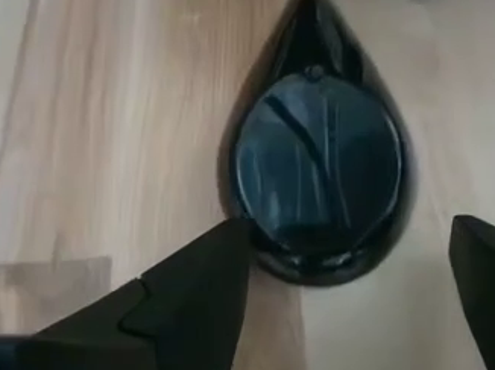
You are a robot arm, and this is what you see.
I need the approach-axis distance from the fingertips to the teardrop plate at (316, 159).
0.007 m.
